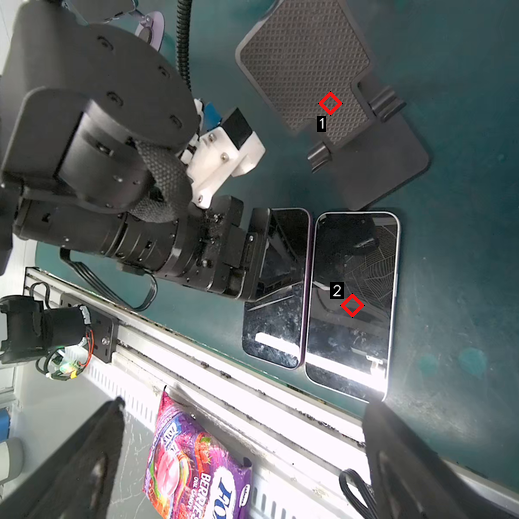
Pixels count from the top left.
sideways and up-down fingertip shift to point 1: right by 62 millimeters, then up by 81 millimeters
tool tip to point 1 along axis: 159 millimeters
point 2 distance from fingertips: 187 millimeters
